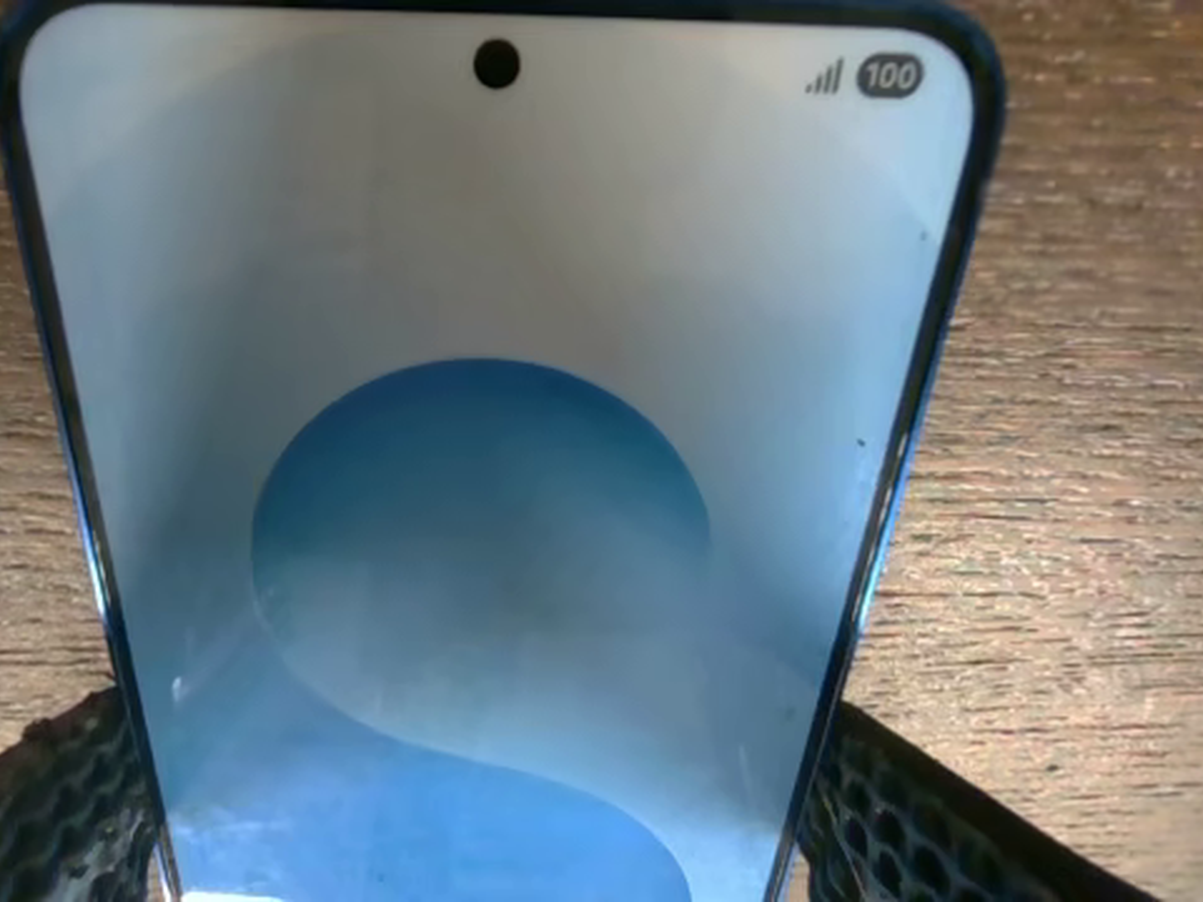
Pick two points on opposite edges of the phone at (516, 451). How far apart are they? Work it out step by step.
Actual span ~ 7.6 cm
Edge pixels: (68, 451), (911, 451)
Span in the image = 911 - 68 = 843 px
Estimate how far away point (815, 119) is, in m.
0.061
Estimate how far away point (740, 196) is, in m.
0.063
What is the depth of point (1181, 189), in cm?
7.2
